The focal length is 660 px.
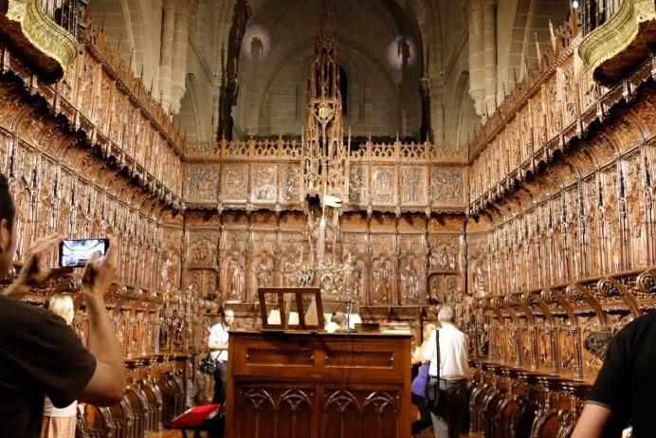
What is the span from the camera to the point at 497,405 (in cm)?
938

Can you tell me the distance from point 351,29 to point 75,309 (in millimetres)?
25783

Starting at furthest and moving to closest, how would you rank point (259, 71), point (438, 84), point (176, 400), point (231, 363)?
point (259, 71)
point (438, 84)
point (176, 400)
point (231, 363)

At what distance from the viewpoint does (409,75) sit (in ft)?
96.1

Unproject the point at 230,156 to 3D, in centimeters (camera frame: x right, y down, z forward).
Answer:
(-244, -156, 1636)

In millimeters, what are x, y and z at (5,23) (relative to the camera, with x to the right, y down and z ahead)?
(-3430, -2080, 6844)

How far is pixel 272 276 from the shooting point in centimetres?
1620

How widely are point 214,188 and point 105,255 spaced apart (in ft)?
47.9

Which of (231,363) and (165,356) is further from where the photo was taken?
(165,356)

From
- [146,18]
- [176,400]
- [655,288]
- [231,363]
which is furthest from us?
[146,18]

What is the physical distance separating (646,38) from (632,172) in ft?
7.53

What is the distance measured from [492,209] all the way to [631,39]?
28.0 feet

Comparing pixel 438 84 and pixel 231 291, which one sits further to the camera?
pixel 438 84

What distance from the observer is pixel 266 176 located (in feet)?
53.5

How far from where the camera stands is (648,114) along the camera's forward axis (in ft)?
25.9

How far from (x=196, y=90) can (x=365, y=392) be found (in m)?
17.1

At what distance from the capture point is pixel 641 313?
22.2 ft

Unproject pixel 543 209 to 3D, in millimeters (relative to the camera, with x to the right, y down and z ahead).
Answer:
(3817, -161, 11780)

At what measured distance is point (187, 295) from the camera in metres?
12.1

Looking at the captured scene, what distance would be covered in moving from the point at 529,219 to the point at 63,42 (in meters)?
8.82

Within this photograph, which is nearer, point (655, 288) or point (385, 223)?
point (655, 288)

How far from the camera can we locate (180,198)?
15.9 m

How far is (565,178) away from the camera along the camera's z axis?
35.2 feet
